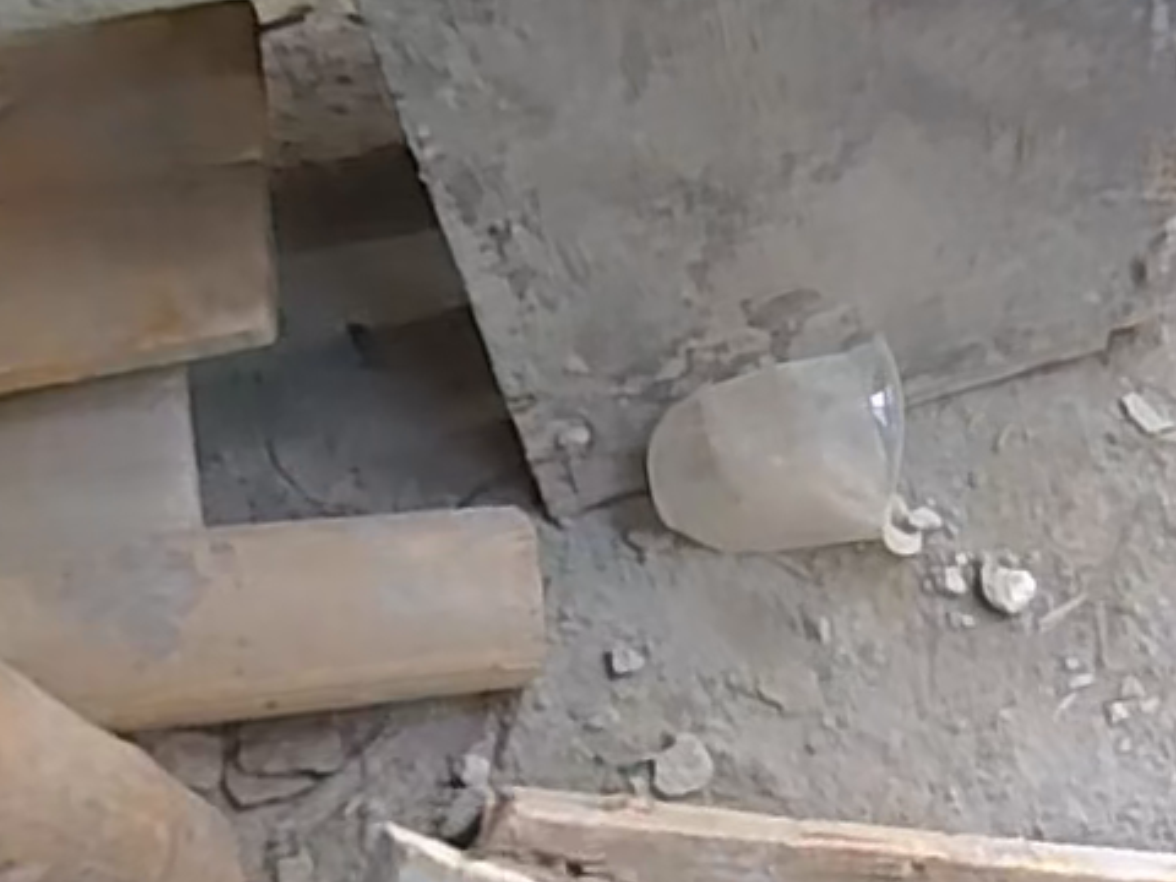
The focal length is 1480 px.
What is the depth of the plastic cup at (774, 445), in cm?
59.5
